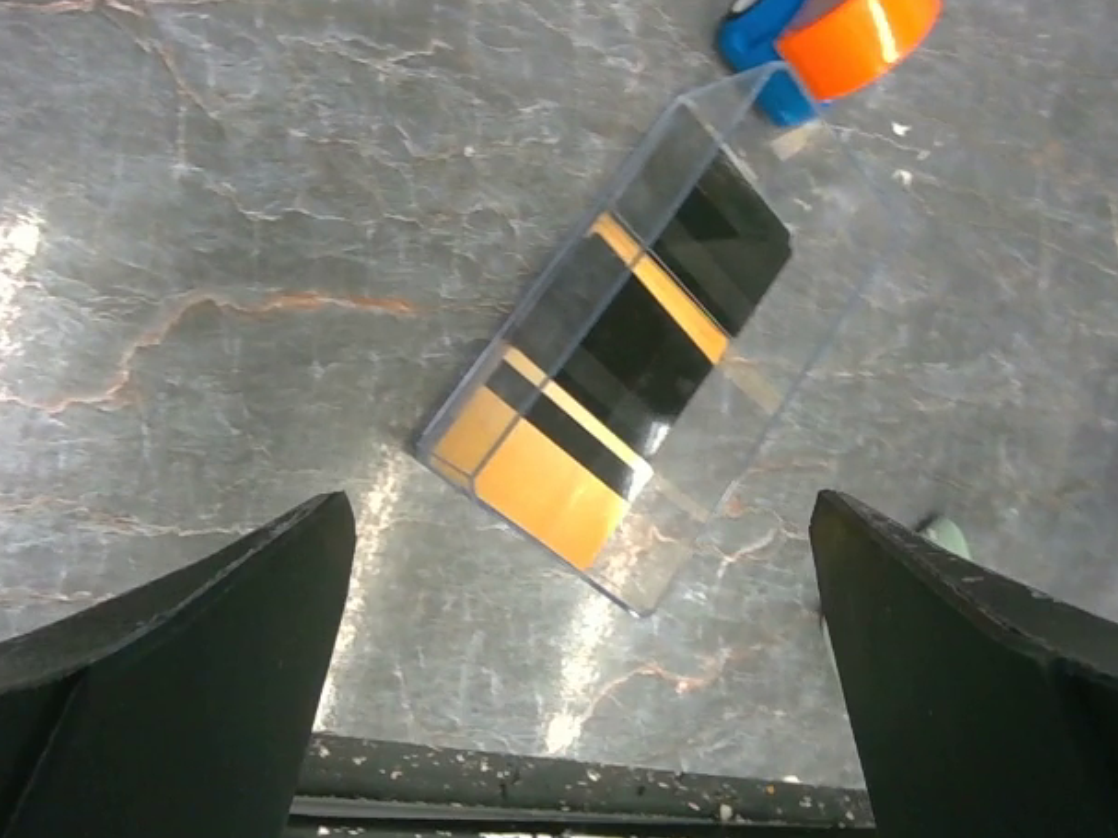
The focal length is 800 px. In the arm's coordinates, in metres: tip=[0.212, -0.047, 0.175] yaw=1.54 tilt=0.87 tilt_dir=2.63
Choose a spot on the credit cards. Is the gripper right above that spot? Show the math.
Credit cards: pixel (628, 354)
Spot straight below the gripper: (363, 405)
Offset right in the picture ≈ 0.110 m
Offset up in the picture ≈ 0.015 m
Picture right, in the arm's axes = (cos(yaw), sin(yaw)) = (cos(1.54), sin(1.54)) = (0.031, 1.000)
Picture up, in the arm's axes = (-sin(yaw), cos(yaw)) = (-1.000, 0.031)
Move = offset right × picture right + offset up × picture up = 0.110 × (0.031, 1.000) + 0.015 × (-1.000, 0.031) = (-0.012, 0.110) m
New position = tip + move = (0.212, -0.047) + (-0.012, 0.110) = (0.200, 0.063) m
Distance to move = √((-0.012)² + 0.110²) = 0.111 m
Lined up (within 0.02 m)? 0.111 ≥ 0.02, so no
